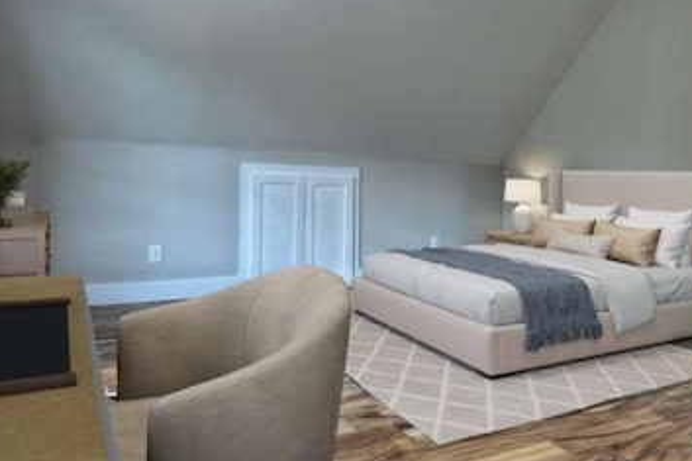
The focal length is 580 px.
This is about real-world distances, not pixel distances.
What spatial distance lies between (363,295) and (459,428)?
5.93 ft

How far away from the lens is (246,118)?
186 inches

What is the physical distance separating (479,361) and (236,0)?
2730mm

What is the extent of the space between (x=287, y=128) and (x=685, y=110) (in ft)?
10.4

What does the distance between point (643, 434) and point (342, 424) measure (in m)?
1.25

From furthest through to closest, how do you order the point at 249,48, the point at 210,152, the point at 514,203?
1. the point at 514,203
2. the point at 210,152
3. the point at 249,48

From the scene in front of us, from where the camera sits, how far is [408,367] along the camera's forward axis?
127 inches

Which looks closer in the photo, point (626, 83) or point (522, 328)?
point (522, 328)

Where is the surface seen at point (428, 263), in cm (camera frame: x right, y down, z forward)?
(55, 21, 381)

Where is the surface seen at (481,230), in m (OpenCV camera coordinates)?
(1.47, -0.02, 6.20)

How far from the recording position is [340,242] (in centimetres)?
545

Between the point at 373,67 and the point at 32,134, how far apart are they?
263 centimetres

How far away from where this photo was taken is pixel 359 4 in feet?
13.2

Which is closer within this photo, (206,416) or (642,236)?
(206,416)

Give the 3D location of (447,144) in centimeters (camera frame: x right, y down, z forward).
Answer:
(102, -87, 566)

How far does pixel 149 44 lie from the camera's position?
396 cm

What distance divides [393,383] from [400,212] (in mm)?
2927

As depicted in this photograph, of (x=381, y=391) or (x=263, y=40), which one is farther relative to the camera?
(x=263, y=40)

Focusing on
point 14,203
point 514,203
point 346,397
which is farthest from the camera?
point 514,203

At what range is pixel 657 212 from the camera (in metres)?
4.16

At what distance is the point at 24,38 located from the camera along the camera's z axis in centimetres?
376

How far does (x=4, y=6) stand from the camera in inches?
139

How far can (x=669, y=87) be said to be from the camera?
171 inches
